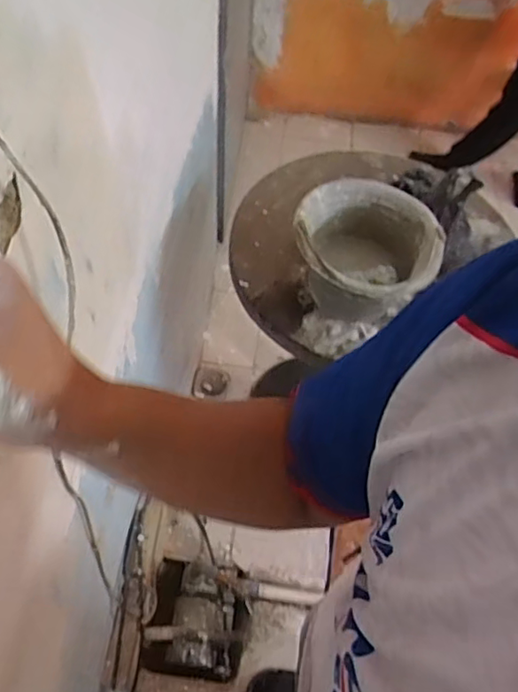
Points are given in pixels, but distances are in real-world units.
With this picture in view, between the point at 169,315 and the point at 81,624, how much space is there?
44.16 inches

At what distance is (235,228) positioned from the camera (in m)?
1.21

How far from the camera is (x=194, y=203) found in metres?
1.53

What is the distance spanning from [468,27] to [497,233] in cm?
144.6

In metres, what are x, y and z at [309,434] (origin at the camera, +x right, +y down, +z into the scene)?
(0.034, 0.060, 0.399)

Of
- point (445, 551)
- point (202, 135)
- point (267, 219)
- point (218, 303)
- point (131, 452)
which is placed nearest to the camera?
point (445, 551)

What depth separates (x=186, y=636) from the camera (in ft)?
4.83

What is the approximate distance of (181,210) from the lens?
1.55 m

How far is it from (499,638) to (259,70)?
2489 millimetres

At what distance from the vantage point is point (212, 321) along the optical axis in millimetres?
2006

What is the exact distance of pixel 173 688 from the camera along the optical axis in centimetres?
141.4

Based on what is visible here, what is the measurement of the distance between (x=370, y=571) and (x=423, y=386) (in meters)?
0.11

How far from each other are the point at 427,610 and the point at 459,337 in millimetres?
126

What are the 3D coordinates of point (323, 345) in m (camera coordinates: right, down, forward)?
(0.117, -0.002, 1.058)

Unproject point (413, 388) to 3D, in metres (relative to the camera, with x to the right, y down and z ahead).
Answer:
(0.079, 0.022, 0.300)

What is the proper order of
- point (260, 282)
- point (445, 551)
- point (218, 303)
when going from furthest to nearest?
point (218, 303) → point (260, 282) → point (445, 551)

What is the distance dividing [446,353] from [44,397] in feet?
0.64

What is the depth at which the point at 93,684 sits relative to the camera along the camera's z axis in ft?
3.35

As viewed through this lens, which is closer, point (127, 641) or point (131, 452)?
point (131, 452)

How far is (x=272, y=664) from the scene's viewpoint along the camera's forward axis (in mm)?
1448

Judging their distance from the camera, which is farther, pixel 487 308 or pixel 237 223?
pixel 237 223

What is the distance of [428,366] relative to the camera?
292 millimetres

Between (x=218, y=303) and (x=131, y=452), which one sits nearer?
(x=131, y=452)
